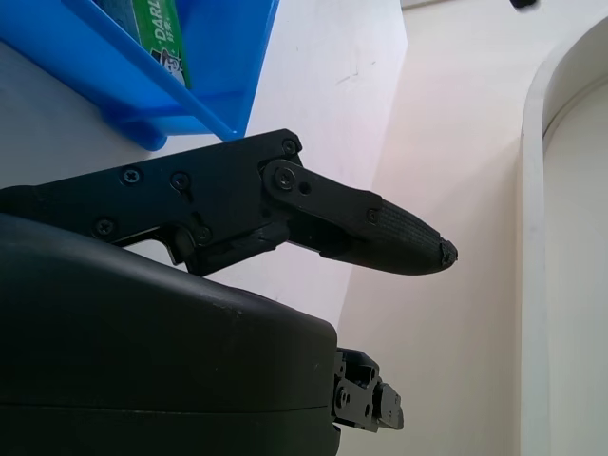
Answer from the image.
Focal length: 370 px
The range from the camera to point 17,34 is 16.4 cm.
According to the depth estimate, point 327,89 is 46.2 cm from the camera.
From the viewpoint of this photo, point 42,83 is 18.9 cm away.
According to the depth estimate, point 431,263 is 11.0 cm from the camera.
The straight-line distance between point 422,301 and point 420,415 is 18.1 cm.
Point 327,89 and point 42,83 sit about 33.0 cm from each other.
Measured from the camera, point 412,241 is 10.4 cm away.
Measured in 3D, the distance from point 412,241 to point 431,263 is 1.1 cm.
